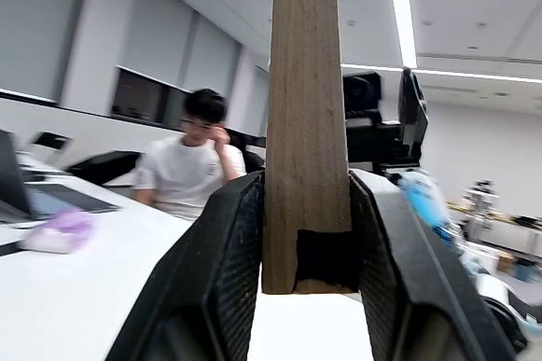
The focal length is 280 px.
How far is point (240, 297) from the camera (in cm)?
6.5
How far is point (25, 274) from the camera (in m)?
0.516
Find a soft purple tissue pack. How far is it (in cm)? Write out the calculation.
Location: (62, 234)
Edge pixels: (56, 215), (56, 252)
Size in the image = 252 - 215 = 37 px
Physical size ≈ 8.2 cm
Distance = focal length * physical size / size in the image = 280 * 8.2 / 37 = 62.1 cm
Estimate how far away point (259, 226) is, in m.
0.085
